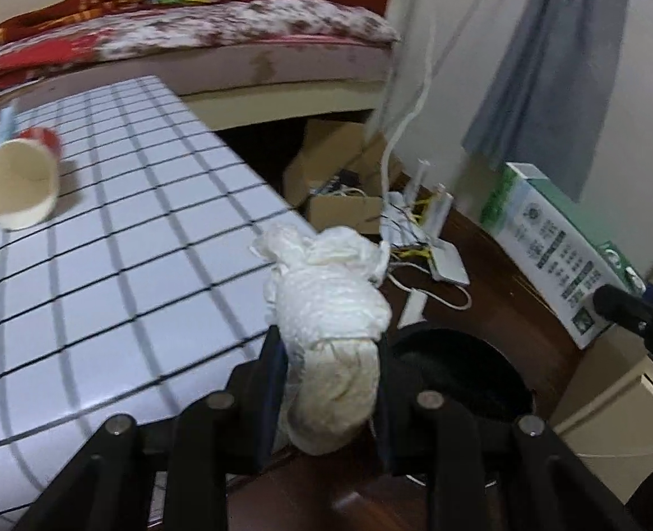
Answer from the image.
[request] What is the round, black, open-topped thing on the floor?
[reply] It looks like a black trash bin.
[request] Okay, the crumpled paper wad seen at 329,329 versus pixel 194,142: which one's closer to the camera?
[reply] The crumpled paper wad seen at 329,329, by the look of it.
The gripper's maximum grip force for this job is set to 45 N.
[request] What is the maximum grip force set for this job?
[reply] 45 N
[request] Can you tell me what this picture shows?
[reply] A black robot gripper holds a crumpled white bundle beside a table with a white and black grid pattern, with a black bin, a cardboard box, a white device with cables and a bed nearby.
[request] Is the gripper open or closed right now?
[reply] It is closed around a crumpled white bundle.
